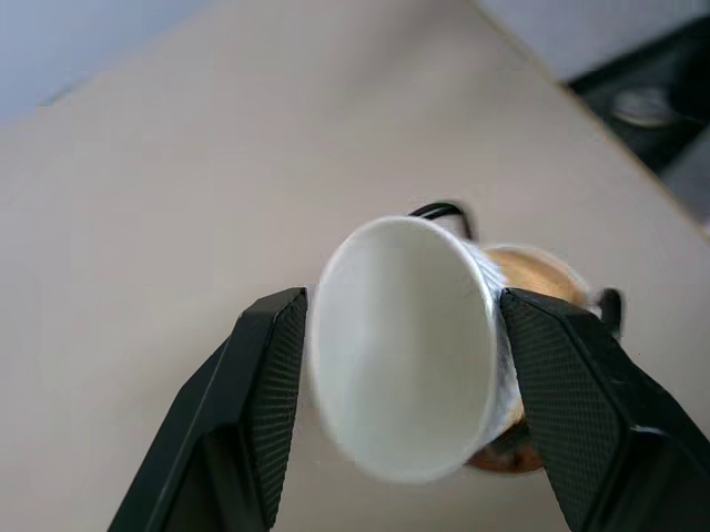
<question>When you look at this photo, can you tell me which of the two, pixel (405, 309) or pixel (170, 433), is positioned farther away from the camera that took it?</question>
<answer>pixel (405, 309)</answer>
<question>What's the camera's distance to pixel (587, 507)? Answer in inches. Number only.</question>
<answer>2.6</answer>
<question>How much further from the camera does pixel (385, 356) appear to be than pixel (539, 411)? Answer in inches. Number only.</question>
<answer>2.0</answer>
